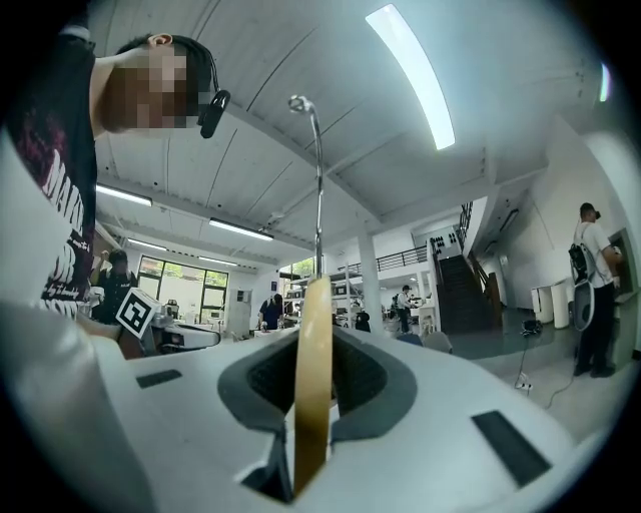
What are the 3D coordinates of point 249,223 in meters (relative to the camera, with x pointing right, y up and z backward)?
(-1.424, 0.633, -2.898)

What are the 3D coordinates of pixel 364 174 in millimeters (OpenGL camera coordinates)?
(599, 1075, -1845)

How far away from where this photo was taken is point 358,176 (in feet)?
6.163

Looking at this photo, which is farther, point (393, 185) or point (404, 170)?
point (393, 185)

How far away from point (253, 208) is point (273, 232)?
839mm

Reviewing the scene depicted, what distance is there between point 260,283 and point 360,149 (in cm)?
597.2

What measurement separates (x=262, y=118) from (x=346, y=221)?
227.6 centimetres

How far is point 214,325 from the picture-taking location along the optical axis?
4.305m

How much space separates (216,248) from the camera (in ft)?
12.793

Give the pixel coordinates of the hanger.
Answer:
(312, 381)

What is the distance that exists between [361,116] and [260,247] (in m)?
3.854

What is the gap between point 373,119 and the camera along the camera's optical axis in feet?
3.711

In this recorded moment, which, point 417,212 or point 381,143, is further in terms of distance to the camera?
point 417,212

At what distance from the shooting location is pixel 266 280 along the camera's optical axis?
6.144 metres

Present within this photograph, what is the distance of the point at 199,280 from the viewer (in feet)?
15.534

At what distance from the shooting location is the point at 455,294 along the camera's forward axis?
3.647 m

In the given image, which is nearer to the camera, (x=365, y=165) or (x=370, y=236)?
(x=365, y=165)

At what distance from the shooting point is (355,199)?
206.1 centimetres

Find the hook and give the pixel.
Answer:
[318,152]
